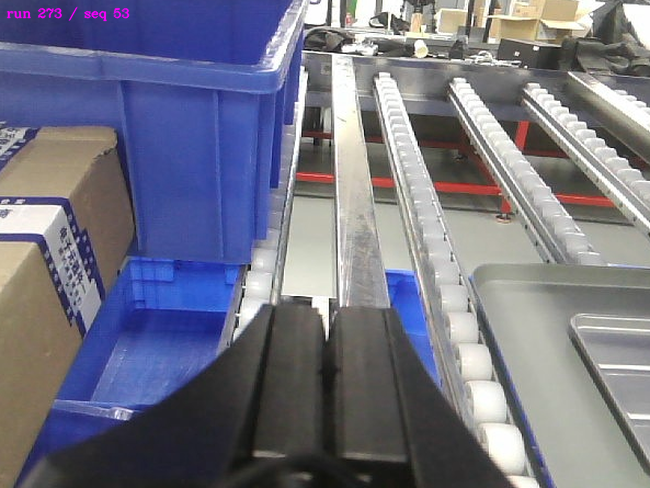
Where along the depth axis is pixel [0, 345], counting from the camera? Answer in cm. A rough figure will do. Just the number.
26
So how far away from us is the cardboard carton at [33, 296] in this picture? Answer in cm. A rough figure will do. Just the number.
28
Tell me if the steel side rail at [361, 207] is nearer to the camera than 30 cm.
No.
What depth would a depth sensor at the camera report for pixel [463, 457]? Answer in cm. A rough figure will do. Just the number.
7
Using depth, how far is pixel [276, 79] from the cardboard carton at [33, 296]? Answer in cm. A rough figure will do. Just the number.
20
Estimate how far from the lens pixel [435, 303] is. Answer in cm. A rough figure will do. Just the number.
46
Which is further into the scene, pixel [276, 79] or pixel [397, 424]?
pixel [276, 79]
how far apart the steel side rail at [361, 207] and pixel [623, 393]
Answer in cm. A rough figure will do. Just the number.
30
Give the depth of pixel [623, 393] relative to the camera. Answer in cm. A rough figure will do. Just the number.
38
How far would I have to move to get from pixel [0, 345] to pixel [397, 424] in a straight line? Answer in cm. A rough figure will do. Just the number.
24
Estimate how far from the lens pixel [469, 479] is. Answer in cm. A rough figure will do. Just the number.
7
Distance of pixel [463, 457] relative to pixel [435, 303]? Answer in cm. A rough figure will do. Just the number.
39
